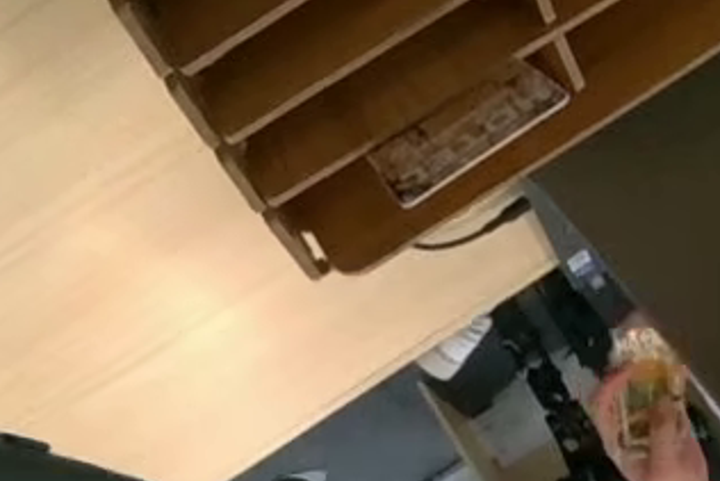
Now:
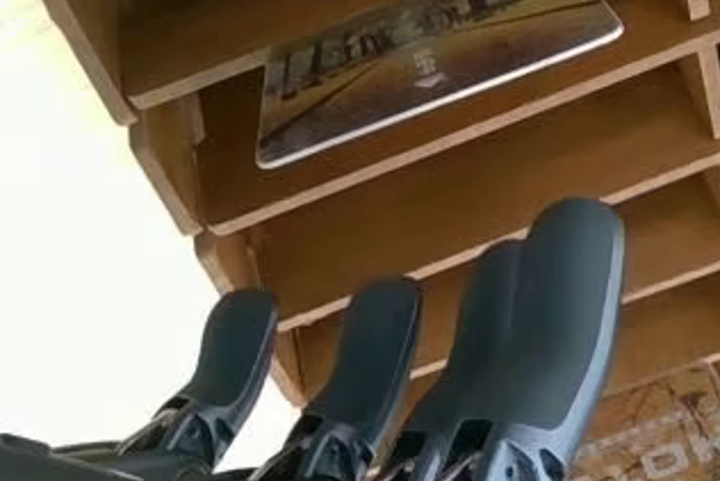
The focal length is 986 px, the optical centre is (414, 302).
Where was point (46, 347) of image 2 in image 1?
out of view
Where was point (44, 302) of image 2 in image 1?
out of view
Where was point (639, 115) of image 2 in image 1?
out of view
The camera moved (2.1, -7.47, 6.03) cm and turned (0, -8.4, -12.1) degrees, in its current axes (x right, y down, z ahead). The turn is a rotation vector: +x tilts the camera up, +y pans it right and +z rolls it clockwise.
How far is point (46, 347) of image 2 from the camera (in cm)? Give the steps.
In image 1: out of view, so can't triangulate
Depth by eye ≈ 38.8 cm
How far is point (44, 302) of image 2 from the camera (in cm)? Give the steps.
In image 1: out of view, so can't triangulate
Depth by eye ≈ 36.3 cm
